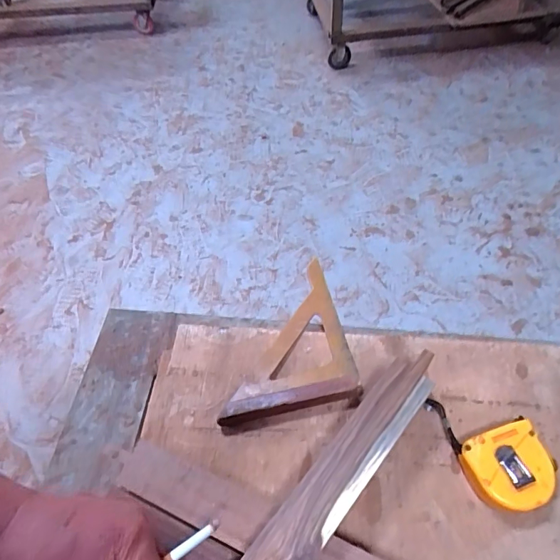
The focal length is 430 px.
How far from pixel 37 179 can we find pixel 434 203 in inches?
61.64

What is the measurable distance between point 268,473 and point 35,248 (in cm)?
144.4

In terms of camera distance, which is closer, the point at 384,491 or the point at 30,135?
the point at 384,491

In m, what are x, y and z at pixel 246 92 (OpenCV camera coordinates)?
(-0.157, -0.866, 1.986)

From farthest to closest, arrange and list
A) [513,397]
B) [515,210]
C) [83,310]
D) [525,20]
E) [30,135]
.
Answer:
[525,20], [30,135], [515,210], [83,310], [513,397]

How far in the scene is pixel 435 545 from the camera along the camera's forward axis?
1.178 ft

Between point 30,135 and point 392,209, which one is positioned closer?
point 392,209

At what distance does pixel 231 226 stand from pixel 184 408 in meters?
1.159

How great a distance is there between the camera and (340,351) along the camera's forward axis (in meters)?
0.454

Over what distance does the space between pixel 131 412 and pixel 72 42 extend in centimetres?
246.9

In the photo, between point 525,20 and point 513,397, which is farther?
point 525,20

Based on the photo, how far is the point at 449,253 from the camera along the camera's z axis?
56.15 inches

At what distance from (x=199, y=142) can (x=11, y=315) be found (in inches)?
37.96

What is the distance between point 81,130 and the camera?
6.164 feet

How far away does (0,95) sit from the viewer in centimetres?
204.0

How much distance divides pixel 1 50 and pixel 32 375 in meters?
1.886

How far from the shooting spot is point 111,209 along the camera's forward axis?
1.590m

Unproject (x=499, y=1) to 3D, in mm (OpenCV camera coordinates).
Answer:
(992, -1263, 1941)

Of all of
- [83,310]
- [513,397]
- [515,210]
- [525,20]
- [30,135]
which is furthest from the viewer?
[525,20]

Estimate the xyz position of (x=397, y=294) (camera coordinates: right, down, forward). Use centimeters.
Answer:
(37.4, 4.6, 136.0)

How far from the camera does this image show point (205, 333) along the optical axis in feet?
1.572

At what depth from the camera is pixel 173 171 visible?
1745 mm

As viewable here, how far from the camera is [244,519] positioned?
0.352 meters
